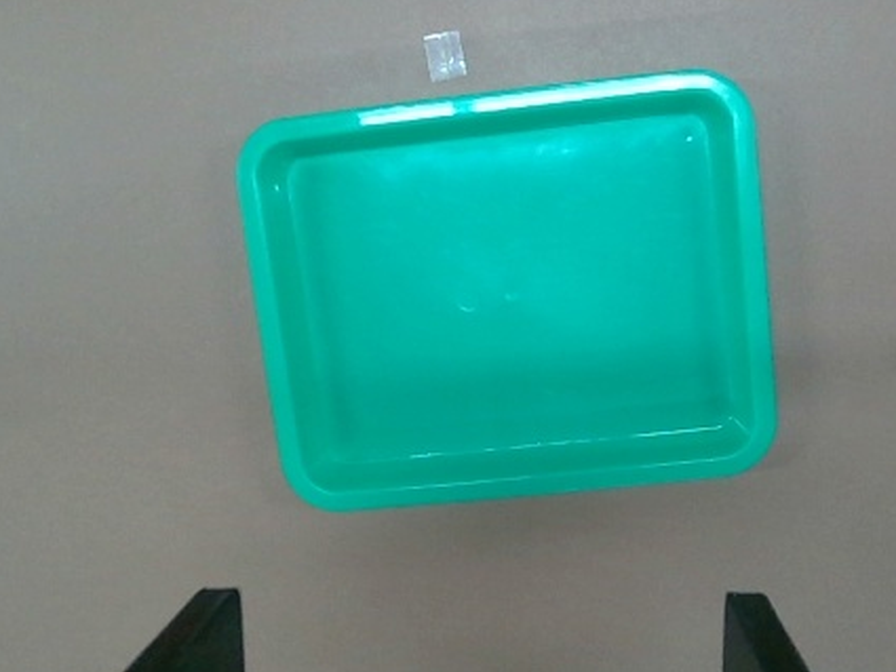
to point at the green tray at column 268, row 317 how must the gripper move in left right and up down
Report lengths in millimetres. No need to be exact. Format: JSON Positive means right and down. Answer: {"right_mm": -170, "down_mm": -19}
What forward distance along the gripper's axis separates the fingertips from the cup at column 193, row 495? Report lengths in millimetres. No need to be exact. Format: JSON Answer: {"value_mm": null}
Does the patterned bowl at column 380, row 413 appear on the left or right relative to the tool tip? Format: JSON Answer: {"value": null}
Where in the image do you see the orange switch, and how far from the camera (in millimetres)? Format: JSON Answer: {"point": null, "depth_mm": null}
